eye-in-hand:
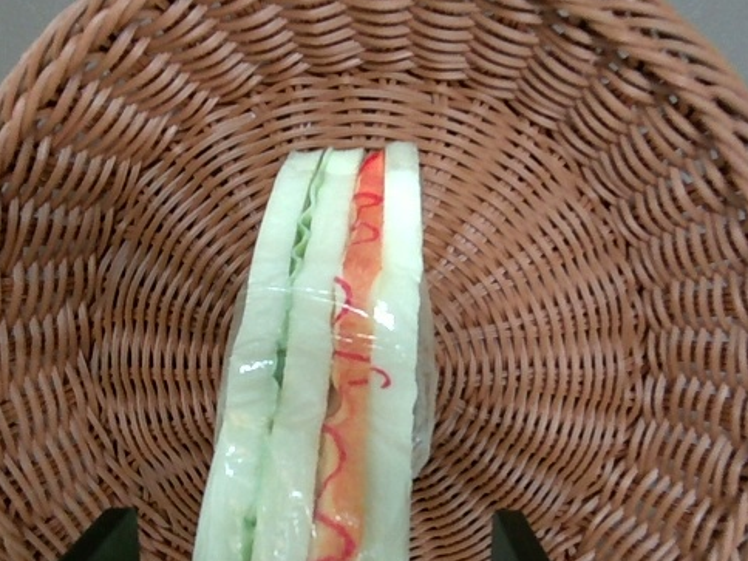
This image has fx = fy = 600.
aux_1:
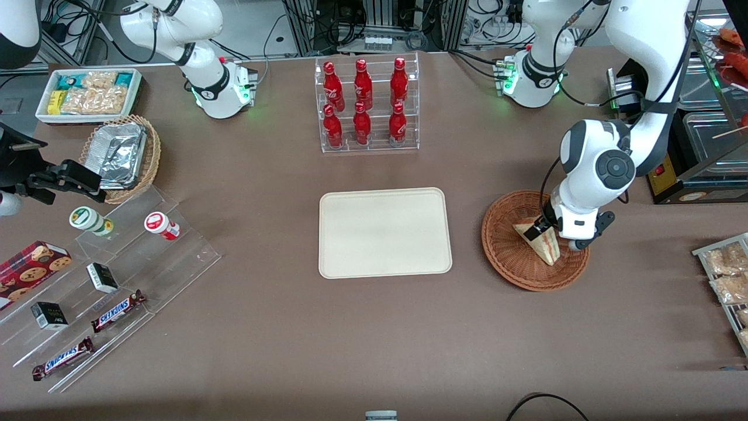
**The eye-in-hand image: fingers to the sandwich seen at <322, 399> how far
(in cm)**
approx. 3.8 centimeters

